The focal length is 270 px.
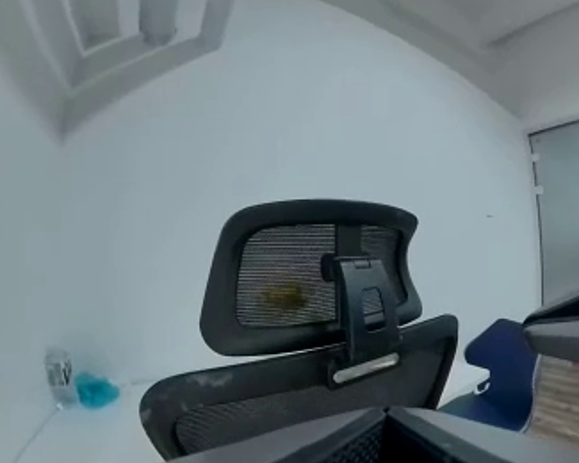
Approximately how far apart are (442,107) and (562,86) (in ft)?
4.424

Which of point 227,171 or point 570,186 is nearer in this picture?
point 227,171

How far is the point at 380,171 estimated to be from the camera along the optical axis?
4.066 feet

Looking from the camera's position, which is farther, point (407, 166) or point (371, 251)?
point (407, 166)

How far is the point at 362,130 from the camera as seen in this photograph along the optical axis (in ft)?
4.042

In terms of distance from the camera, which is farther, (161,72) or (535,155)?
(535,155)

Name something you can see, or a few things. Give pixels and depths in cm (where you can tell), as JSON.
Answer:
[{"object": "small bottle", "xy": [65, 378]}, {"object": "chair", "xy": [310, 280], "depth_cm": 31.5}]

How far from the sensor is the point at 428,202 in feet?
4.343

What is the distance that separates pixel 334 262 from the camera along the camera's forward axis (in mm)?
298

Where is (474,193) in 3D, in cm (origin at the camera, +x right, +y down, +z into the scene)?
(117.1, -28.7, 146.7)

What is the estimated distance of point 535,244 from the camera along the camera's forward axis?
170.4 cm

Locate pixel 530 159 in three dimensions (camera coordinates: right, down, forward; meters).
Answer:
(2.119, -0.763, 1.806)

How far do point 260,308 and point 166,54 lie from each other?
109.5cm

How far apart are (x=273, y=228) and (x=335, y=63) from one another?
124.3cm

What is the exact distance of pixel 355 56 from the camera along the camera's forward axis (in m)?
1.267

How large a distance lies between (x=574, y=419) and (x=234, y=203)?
2260 mm

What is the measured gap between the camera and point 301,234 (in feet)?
1.020

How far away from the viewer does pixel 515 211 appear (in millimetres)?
1624
